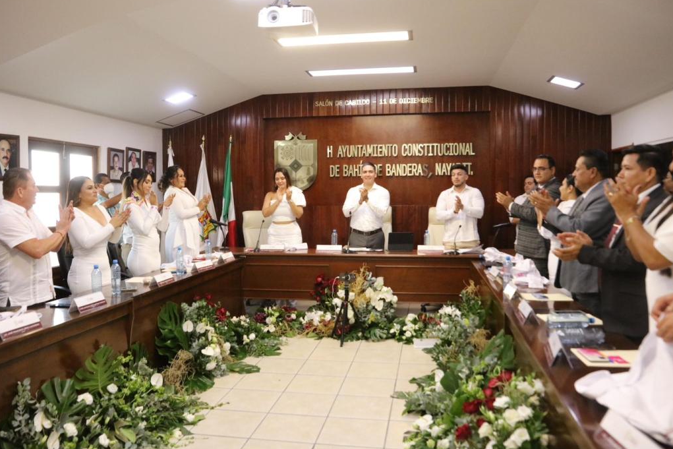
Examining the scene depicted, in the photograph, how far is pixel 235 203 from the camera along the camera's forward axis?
25.7ft

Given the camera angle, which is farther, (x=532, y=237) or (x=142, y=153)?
(x=142, y=153)

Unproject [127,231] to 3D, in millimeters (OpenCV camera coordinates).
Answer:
(-2386, 82, 5734)

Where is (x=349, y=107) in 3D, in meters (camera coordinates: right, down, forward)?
(0.19, -1.75, 7.56)

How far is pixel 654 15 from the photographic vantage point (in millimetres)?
3531

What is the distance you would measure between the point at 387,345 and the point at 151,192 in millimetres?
2598

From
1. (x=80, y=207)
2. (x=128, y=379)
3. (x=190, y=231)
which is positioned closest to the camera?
(x=128, y=379)

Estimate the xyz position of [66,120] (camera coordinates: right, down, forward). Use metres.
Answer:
(-3.12, -1.20, 5.78)

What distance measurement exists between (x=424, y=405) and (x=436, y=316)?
181cm

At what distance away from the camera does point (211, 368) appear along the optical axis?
12.1ft

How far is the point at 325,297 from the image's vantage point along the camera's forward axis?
516cm

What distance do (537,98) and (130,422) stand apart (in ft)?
21.1

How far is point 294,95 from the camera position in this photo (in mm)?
7625

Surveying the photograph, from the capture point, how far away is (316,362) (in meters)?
4.19

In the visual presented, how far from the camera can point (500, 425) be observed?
1823 mm

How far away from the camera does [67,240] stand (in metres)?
3.75

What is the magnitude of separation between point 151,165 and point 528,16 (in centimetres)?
553

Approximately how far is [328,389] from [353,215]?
2642mm

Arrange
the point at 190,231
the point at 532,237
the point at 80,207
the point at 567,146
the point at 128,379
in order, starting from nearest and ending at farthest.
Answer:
the point at 128,379
the point at 80,207
the point at 532,237
the point at 190,231
the point at 567,146

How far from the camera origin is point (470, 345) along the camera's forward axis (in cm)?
355

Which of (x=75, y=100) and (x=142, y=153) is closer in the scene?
(x=75, y=100)

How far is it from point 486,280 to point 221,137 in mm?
5240

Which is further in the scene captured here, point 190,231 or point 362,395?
point 190,231
